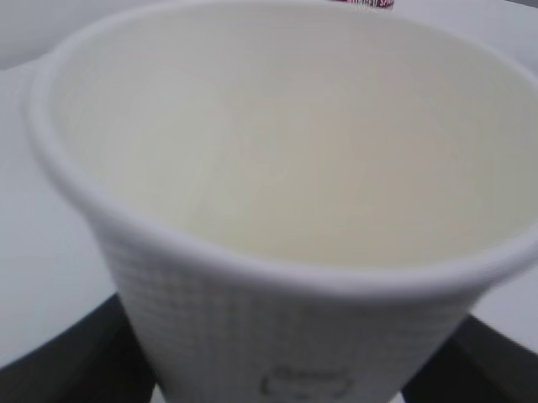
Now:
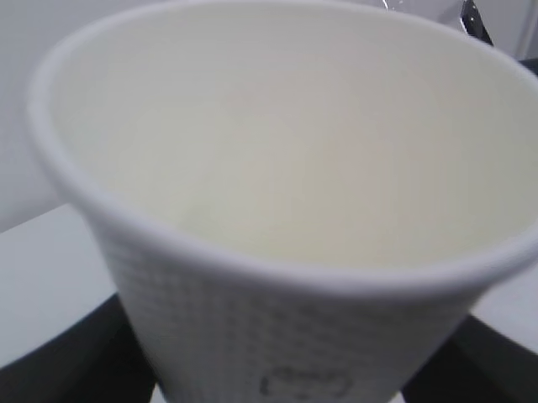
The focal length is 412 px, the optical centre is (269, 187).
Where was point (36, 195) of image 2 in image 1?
out of view
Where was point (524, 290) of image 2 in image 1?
out of view
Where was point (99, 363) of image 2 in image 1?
on the gripper
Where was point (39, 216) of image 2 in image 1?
out of view
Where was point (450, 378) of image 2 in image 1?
on the gripper
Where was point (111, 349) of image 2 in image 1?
on the gripper
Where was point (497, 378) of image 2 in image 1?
on the gripper
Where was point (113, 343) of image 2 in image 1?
on the gripper
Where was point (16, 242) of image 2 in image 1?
out of view
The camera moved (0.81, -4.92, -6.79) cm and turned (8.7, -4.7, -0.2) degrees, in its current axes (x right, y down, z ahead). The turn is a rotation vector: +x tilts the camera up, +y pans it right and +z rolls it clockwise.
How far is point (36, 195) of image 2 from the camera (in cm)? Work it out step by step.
Same point in image 1: out of view, so can't triangulate
Estimated depth ≈ 43.3 cm
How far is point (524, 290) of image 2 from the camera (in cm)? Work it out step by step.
Same point in image 1: out of view, so can't triangulate
Estimated depth ≈ 33.9 cm
